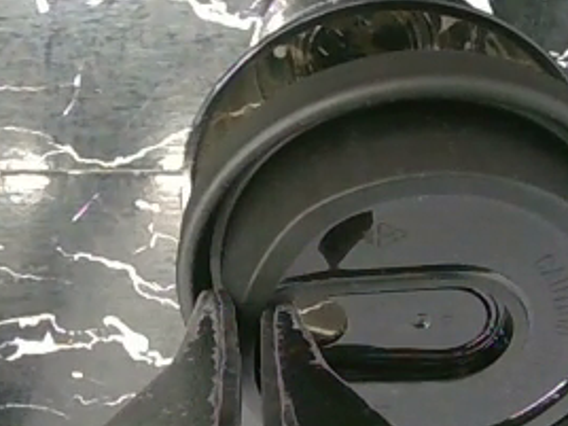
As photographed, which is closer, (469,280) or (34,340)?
(469,280)

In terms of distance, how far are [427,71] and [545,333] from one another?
5.2cm

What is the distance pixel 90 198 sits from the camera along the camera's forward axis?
0.953 feet

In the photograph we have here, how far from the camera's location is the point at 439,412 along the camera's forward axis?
0.516ft

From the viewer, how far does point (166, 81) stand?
26.7 centimetres

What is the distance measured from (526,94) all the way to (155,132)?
16.5 cm

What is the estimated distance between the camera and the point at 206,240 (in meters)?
0.15

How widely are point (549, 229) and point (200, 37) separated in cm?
15.4

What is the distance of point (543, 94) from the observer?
135 millimetres

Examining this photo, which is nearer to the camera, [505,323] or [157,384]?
[157,384]

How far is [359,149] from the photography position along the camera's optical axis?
0.13 meters

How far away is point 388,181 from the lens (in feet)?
0.42

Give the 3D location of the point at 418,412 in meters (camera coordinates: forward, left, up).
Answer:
(0.157, -0.025, -0.037)

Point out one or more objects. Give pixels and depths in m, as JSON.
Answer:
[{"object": "black lid", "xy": [422, 249], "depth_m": 0.138}]

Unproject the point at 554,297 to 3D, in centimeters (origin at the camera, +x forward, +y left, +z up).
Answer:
(14.3, -4.6, -1.5)

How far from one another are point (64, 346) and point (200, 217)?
0.20m

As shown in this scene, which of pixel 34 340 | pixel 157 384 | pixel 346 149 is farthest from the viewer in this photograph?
pixel 34 340

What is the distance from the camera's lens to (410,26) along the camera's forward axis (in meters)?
0.15
